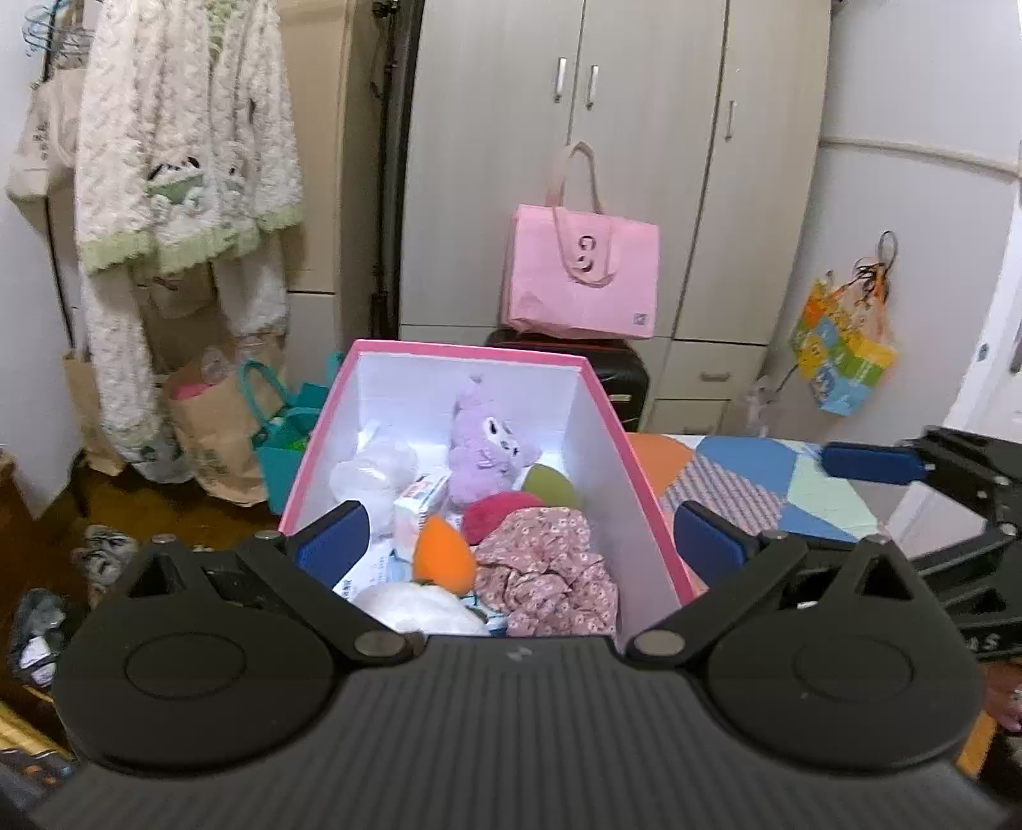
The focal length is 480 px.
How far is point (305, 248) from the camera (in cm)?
104.9
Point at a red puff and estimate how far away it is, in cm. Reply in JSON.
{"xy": [484, 517], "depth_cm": 32.7}
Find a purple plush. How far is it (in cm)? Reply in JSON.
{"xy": [487, 456], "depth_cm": 37.6}
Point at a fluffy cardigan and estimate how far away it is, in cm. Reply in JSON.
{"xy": [186, 142], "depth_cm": 55.3}
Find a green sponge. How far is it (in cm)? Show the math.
Pixel: (544, 482)
Endpoints: (527, 473), (580, 506)
Apparent size = √((580 - 527)² + (506 - 473)²) = 62 px
Physical size ≈ 5.0 cm
Depth = focal length · physical size / apparent size = 480 · 5.0 / 62 = 38.7 cm
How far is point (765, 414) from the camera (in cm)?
124.0
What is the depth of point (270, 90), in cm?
72.2
